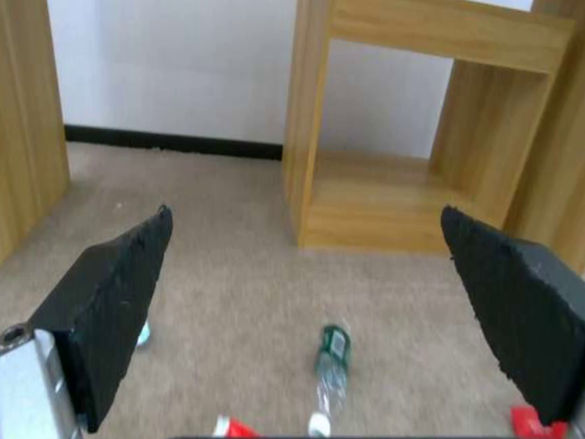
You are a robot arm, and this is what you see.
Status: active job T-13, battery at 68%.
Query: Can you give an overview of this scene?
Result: Two dark gripper fingers reach in from either side over a beige-grey carpet. A few small items, including a bottle and some red objects, lie on the floor. Light wooden furniture stands behind them near a pale wall with a dark skirting strip.
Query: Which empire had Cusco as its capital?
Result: The Inca Empire
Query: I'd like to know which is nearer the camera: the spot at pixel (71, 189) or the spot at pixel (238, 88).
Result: The closer one is the spot at pixel (71, 189).
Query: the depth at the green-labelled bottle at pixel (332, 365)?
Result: Maybe 524 mm.
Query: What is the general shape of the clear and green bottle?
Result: It is long and roughly cylindrical.
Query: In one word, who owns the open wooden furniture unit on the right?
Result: Unknown
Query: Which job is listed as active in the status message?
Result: Job T-13
